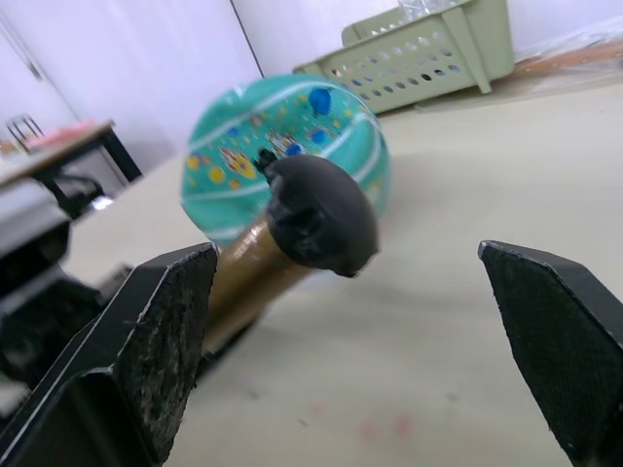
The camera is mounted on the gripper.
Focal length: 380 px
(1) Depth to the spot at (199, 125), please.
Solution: roughly 304 millimeters
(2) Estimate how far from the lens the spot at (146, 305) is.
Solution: roughly 64 millimeters
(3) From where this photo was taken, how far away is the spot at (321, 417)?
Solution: roughly 209 millimeters
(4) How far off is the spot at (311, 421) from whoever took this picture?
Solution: roughly 209 millimeters
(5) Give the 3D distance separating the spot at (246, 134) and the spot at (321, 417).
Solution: roughly 201 millimeters
